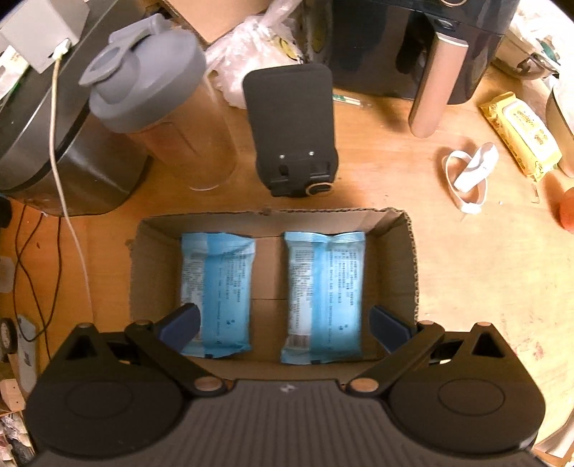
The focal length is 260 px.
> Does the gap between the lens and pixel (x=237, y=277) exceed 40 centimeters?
no
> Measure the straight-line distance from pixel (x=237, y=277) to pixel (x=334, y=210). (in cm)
Looks like 11.2 centimeters.
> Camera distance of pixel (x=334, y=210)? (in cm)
20.0 centimeters or so.
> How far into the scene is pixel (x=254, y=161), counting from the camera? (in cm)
Roughly 29.6 centimeters.
